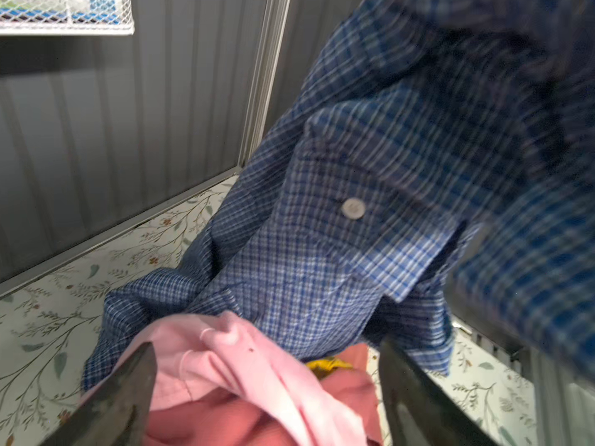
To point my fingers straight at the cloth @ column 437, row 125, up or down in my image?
up
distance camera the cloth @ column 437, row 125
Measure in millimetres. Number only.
103
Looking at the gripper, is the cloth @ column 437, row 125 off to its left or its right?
right
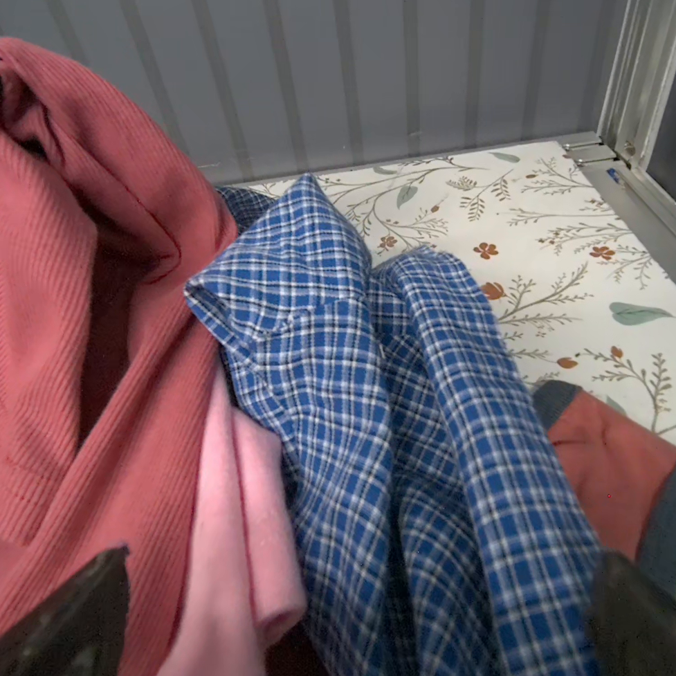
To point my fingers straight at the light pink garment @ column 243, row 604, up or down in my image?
down
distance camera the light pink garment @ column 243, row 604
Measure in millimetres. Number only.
109
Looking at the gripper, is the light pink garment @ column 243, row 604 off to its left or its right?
left
